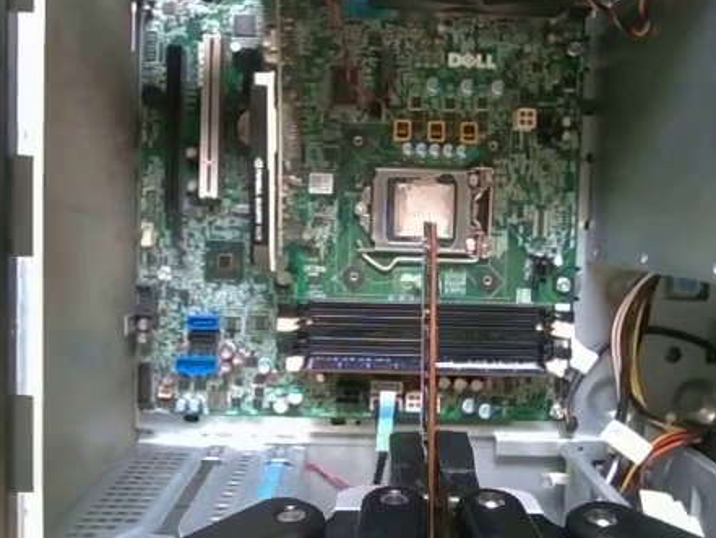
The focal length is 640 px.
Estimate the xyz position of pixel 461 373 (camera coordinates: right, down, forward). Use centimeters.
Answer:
(5.5, 5.5, 34.2)

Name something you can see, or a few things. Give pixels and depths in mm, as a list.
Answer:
- bare socket [418, 208]: 353 mm
- board [345, 108]: 354 mm

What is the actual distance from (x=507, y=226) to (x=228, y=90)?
17.2cm

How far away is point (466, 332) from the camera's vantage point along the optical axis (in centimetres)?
35.7

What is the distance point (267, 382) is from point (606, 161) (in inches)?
8.79

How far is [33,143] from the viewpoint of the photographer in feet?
0.676

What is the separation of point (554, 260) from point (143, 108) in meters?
0.241

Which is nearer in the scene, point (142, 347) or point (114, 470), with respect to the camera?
point (114, 470)

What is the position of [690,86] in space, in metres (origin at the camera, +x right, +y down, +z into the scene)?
(0.134, -0.073, 0.252)

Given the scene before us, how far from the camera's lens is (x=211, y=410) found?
36.6cm

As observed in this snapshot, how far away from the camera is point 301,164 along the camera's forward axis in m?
0.351

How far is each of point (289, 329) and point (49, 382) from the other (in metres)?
0.121

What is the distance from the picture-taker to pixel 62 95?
273 millimetres

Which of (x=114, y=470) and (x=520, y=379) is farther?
(x=520, y=379)

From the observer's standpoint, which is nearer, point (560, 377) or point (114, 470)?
point (114, 470)

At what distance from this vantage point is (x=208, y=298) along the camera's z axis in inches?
14.25

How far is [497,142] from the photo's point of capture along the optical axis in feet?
1.166

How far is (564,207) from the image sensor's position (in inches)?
14.11
